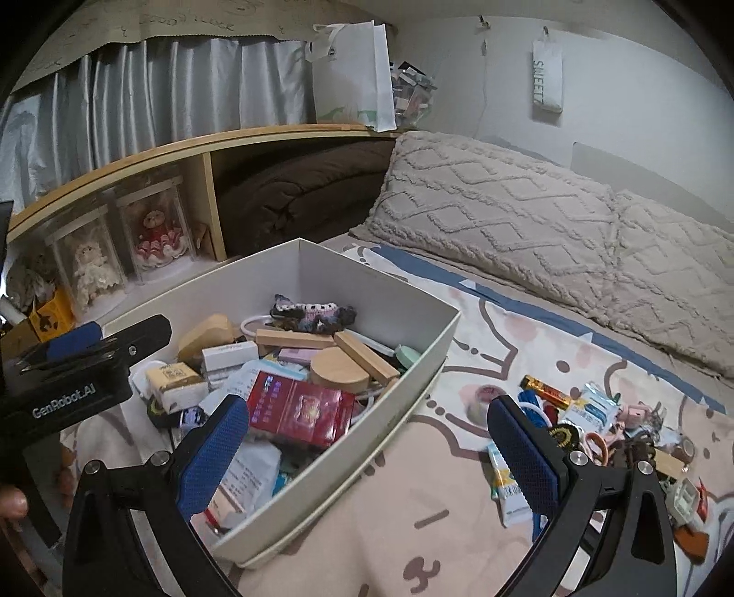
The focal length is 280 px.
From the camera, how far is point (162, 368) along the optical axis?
24.5 cm

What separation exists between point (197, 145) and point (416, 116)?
710mm

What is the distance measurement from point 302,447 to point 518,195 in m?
0.672

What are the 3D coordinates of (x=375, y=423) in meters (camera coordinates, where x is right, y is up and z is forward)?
(0.005, -0.079, 0.199)

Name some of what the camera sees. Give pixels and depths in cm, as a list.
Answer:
- round wooden lid (340, 369): 28.1 cm
- red packet (298, 409): 21.4 cm
- white open box (367, 285): 35.6 cm
- yellow carton (172, 377): 23.1 cm

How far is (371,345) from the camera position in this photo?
339 millimetres

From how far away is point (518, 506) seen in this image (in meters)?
0.198

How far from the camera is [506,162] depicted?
585 millimetres

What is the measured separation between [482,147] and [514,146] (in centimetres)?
23.7

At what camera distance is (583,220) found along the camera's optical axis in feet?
1.651

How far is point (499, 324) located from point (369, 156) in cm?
54.8

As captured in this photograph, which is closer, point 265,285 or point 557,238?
point 265,285

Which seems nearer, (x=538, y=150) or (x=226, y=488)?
(x=226, y=488)

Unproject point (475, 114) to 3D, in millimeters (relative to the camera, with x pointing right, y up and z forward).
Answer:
(443, 842, 902)

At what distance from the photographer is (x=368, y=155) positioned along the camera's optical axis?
67.4cm

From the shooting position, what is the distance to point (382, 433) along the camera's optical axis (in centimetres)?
22.8

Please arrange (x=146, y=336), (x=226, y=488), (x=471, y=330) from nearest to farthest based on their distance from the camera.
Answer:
(x=146, y=336), (x=226, y=488), (x=471, y=330)

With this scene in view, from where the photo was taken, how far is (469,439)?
280 millimetres
